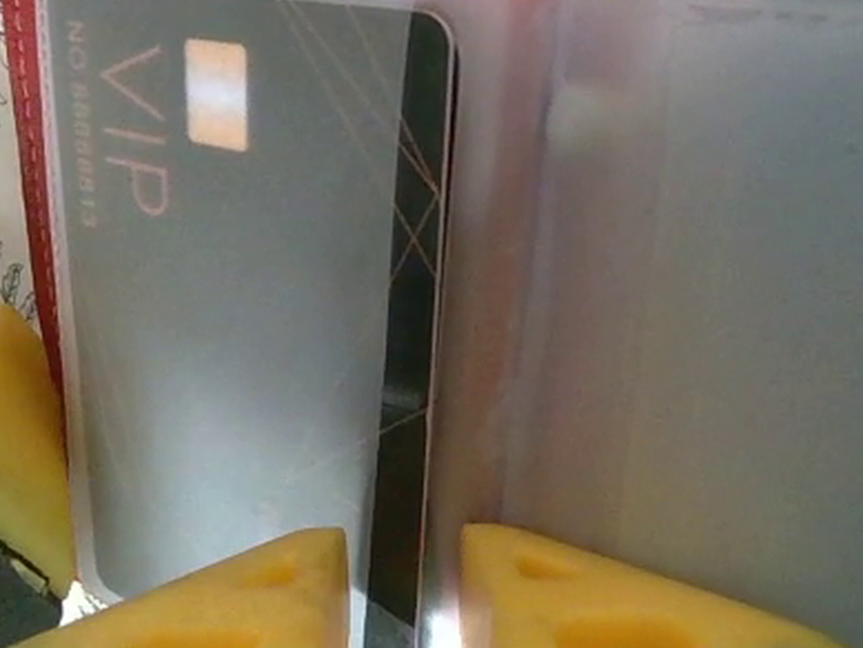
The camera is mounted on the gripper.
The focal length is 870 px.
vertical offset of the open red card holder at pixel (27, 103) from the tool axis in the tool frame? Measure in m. up 0.039 m
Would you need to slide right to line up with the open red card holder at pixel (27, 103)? no
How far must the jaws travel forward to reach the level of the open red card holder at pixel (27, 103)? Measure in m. 0.043 m
